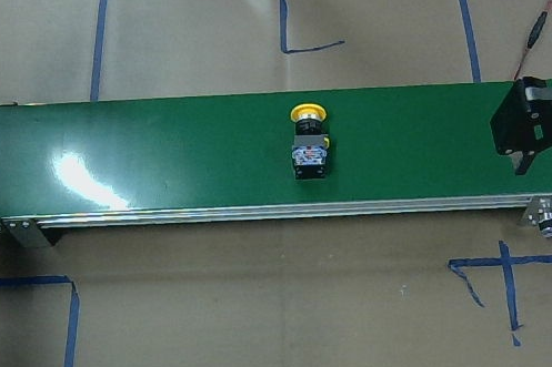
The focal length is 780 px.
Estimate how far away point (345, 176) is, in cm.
85.5
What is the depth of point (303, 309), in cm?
86.4
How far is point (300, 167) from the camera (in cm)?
84.3
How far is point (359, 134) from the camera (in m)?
0.87
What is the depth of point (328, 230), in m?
0.91
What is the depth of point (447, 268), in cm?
87.5
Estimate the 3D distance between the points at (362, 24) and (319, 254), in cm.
34.6
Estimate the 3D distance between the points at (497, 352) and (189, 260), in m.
0.36
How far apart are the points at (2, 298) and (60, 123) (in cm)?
21.4
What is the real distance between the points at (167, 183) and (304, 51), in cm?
29.2
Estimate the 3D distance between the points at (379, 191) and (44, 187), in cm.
37.1
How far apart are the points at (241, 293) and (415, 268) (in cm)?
19.9
